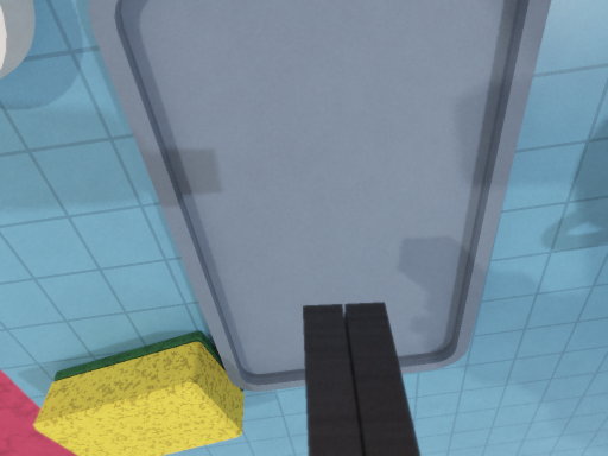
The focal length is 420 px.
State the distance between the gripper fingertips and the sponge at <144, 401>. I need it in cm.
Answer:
14.6
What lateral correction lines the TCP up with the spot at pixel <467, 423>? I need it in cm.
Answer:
11.9 to the right
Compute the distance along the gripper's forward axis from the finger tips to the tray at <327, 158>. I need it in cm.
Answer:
7.6
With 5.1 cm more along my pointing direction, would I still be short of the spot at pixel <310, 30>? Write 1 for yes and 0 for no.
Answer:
1
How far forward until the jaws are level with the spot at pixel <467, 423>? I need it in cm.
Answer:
8.0
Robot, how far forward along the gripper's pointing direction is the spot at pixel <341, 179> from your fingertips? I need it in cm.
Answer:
7.6
